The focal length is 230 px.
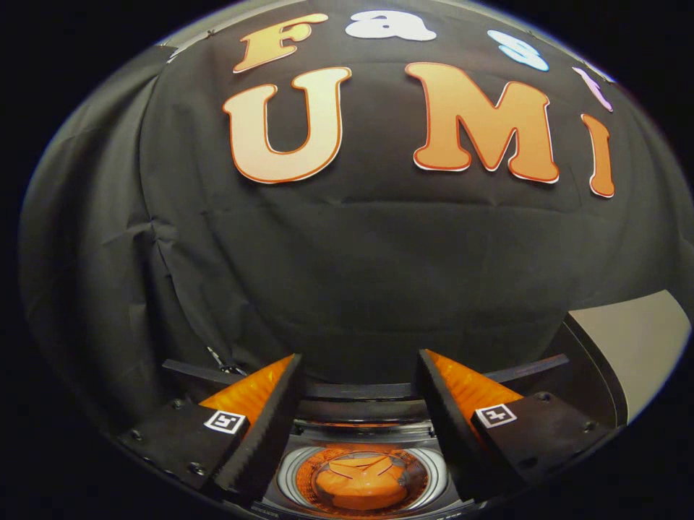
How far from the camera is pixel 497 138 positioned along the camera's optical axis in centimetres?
34.5

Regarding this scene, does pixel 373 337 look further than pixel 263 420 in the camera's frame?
Yes

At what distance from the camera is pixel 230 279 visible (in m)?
0.645

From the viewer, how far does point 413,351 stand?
2.079 feet

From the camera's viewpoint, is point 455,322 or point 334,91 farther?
point 455,322

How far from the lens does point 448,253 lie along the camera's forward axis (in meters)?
0.489

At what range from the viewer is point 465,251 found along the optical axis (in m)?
0.479

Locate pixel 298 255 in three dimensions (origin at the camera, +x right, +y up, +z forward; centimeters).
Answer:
(-11.7, 1.3, 56.0)

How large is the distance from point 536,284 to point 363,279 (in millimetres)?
480

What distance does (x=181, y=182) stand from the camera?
1.634 feet

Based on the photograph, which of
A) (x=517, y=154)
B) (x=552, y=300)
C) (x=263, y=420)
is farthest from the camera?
(x=552, y=300)

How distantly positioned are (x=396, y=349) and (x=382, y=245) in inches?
14.78

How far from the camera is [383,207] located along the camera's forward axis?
1.544 ft

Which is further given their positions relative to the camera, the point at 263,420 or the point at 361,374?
the point at 361,374

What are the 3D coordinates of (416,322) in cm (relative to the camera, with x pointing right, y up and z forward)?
(18.5, -19.2, 58.4)

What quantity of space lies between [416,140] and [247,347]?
0.890m

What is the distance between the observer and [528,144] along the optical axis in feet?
1.082

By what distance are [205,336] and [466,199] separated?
86.1cm

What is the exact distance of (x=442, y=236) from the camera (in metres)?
0.475

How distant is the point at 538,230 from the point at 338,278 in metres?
0.521

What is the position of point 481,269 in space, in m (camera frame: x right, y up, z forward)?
(0.318, -0.024, 0.490)

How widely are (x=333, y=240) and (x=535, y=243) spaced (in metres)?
0.500

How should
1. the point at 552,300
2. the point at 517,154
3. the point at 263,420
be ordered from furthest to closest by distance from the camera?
the point at 552,300 → the point at 517,154 → the point at 263,420
